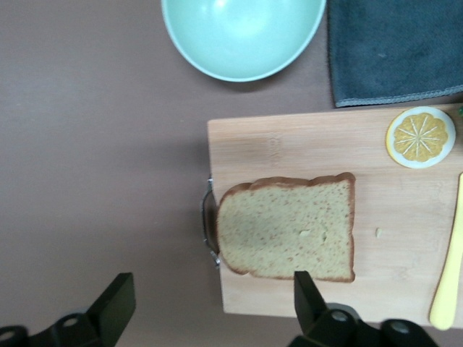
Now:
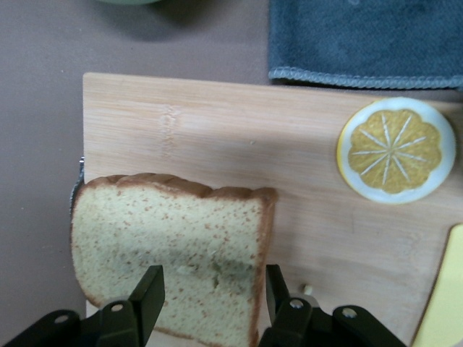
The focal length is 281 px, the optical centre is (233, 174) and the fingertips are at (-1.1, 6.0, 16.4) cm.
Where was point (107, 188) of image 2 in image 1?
[243, 192]
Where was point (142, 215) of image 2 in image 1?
[270, 205]
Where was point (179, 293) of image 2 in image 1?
[299, 250]
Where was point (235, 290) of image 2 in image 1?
[337, 239]
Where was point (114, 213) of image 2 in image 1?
[249, 208]
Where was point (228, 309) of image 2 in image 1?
[334, 252]
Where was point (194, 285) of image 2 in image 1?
[310, 242]
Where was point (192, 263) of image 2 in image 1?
[307, 228]
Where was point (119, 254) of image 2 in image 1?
[255, 234]
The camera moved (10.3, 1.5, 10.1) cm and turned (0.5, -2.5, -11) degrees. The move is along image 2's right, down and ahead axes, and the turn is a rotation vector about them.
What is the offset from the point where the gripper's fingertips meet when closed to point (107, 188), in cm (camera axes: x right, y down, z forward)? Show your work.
Match in image 1: (243, 192)
Lens distortion: small
Corrected for the turn = (243, 192) rotated by (-0.5, 2.5, 11) degrees = (251, 197)
Disparity in x = 251 - 107 = 144 px
Pixels from centre = 251 - 233 = 18 px
Depth = (focal length * move right - pixels from centre * move ahead) / disparity = (281 * 10.3 - 18 * 10.1) / 144 = (2894.3 - 181.8) / 144 = 2712.5 / 144 = 18.8 cm
Right of the camera = (x - centre x) * depth / focal length = (107 - 233) * 18.8 / 281 = -8.4 cm
Down from the camera = (y - centre y) * depth / focal length = (188 - 174) * 18.8 / 281 = 0.9 cm
From the fingertips = (right, down, depth) - fingertips = (-8.4, 0.9, 18.8) - (-1.1, 6.0, 16.4) = (-7.3, -5.1, 2.4) cm
Between the fingers? no
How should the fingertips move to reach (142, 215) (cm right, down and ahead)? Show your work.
Match in image 1: (270, 205)
Lens distortion: small
Corrected for the turn = (270, 205) rotated by (-0.5, 2.5, 11) degrees = (276, 215)
Disparity in x = 276 - 142 = 134 px
Pixels from centre = 276 - 233 = 43 px
Depth = (focal length * move right - pixels from centre * move ahead) / disparity = (281 * 10.3 - 43 * 10.1) / 134 = (2894.3 - 434.3) / 134 = 2460 / 134 = 18.4 cm
Right of the camera = (x - centre x) * depth / focal length = (142 - 233) * 18.4 / 281 = -6.0 cm
Down from the camera = (y - centre y) * depth / focal length = (215 - 174) * 18.4 / 281 = 2.7 cm
From the fingertips = (right, down, depth) - fingertips = (-6.0, 2.7, 18.4) - (-1.1, 6.0, 16.4) = (-4.9, -3.3, 2.0) cm
Between the fingers? no
